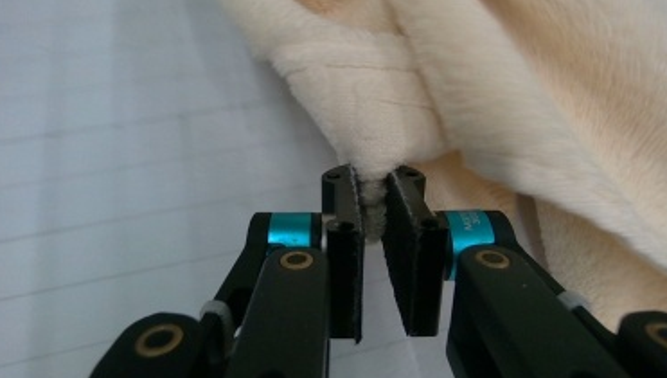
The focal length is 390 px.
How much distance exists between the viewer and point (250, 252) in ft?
0.262

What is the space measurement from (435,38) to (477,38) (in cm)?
1.3

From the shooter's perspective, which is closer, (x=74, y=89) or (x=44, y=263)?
(x=44, y=263)

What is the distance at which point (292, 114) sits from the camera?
153mm

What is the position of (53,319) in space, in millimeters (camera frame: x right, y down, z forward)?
(-84, 39, 114)

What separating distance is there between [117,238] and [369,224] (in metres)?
0.083

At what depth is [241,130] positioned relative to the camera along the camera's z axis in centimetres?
14.8

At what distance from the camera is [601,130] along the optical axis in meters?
0.142

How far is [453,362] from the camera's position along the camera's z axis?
0.244 ft

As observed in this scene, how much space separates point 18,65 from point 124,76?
0.142 ft

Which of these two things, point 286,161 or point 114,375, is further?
point 286,161

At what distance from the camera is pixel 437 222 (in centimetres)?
7.9

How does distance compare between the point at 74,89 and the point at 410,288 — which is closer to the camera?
the point at 410,288

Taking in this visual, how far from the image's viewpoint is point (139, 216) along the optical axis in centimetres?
13.0

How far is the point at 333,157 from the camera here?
0.481 feet

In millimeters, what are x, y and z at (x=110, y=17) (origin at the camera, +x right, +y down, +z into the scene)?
(-99, -76, 169)

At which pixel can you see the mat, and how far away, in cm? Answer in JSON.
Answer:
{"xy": [83, 148], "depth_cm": 14.0}

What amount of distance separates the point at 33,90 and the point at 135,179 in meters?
0.061
